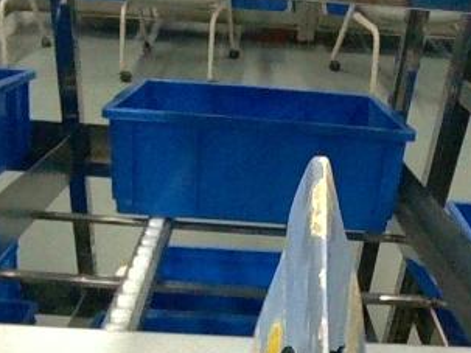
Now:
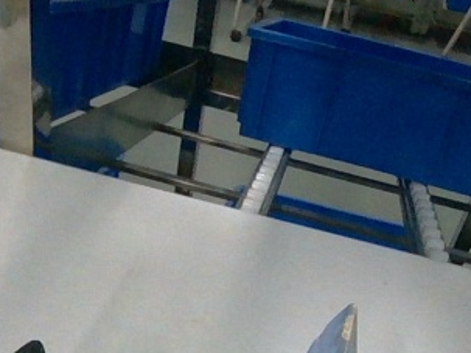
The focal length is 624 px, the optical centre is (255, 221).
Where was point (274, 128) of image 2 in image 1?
[149, 201]
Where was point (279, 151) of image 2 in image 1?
[158, 223]
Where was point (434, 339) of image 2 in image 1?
out of view
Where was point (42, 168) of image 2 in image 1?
out of view
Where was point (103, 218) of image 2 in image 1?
out of view
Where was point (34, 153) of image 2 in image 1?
out of view
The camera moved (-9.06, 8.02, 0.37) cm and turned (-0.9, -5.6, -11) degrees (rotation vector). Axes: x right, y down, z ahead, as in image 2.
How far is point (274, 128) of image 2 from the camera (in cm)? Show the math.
In image 1: (149, 201)
Lens distortion: small
Without the rotation = (149, 201) rotated by (0.9, 5.6, 11) degrees = (217, 178)
Parallax in x = 217 - 274 = -57 px
Pixels from centre = 217 - 255 = -38 px
Depth = (focal length * move right - pixels from centre * move ahead) / parallax = (624 * (-9.06) - (-38) * 0.37) / (-57) = (-5653.44 - (-14.06)) / (-57) = -5639.38 / (-57) = 98.9 cm
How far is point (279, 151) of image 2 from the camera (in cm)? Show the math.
In image 1: (158, 223)
Lens distortion: small
Without the rotation = (158, 223) rotated by (0.9, 5.6, 11) degrees = (222, 201)
Parallax in x = 222 - 279 = -57 px
Pixels from centre = 222 - 255 = -33 px
Depth = (focal length * move right - pixels from centre * move ahead) / parallax = (624 * (-9.06) - (-33) * 0.37) / (-57) = (-5653.44 - (-12.21)) / (-57) = -5641.23 / (-57) = 99.0 cm
